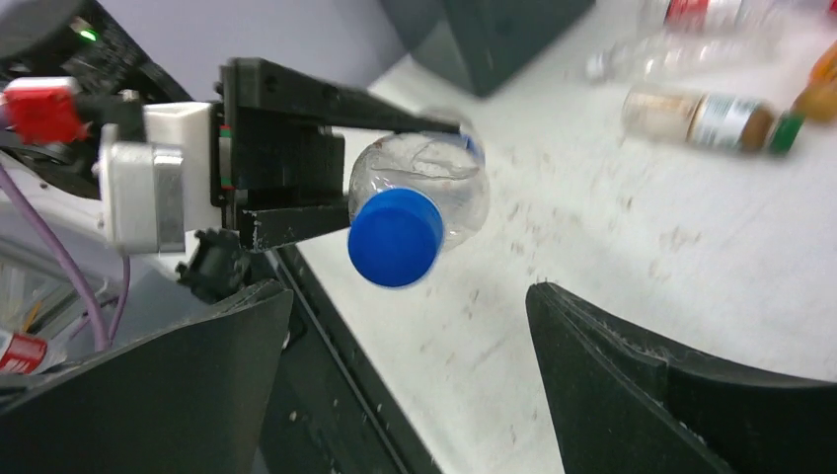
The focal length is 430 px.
### Of the blue cap seen at (396, 232) and the bottle seen at (710, 120), how many sit further right in the photo than the bottle seen at (710, 120): one or none?
none

### Would a sticker reading 'bigger of the pair' be misplaced if it went on the bottle seen at (710, 120) rather than the blue cap seen at (396, 232)?
no

### Would the bottle seen at (710, 120) slide through a gap that the blue cap seen at (396, 232) only barely fits through?
no

### Should the photographer's focus distance for the bottle seen at (710, 120) be set farther or nearer compared with that for the blue cap seen at (396, 232)?
farther

### If the bottle seen at (710, 120) were packed so it is in the same image column as the blue cap seen at (396, 232), would that mean pushing it left?
yes

